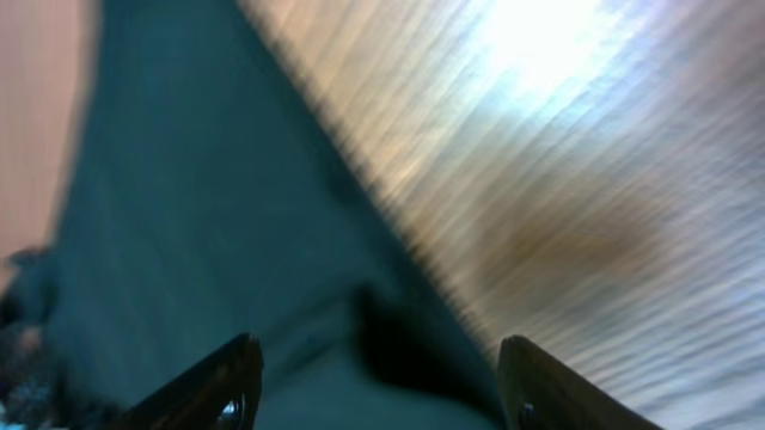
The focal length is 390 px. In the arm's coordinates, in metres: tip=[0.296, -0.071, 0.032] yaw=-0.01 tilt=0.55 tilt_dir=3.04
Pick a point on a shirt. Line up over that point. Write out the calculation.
Shirt: at (216, 240)
Where the gripper would land: (444, 279)
Offset right in the image ≈ -0.122 m
Offset up in the image ≈ -0.018 m, ignoring height (the point only appears above the landing spot because of the viewpoint)
Image right, in the arm's axes = (cos(yaw), sin(yaw)) = (cos(-0.01), sin(-0.01)) = (1.000, -0.010)
Image up, in the arm's axes = (-sin(yaw), cos(yaw)) = (0.010, 1.000)
Move = offset right × image right + offset up × image up = -0.122 × (1.000, -0.010) + (-0.018) × (0.010, 1.000) = (-0.122, -0.017) m
New position = tip + move = (0.296, -0.071) + (-0.122, -0.017) = (0.174, -0.088) m
Distance to move = √((-0.122)² + (-0.017)²) = 0.123 m
Lined up already (within 0.02 m)? 0.123 ≥ 0.02, so no
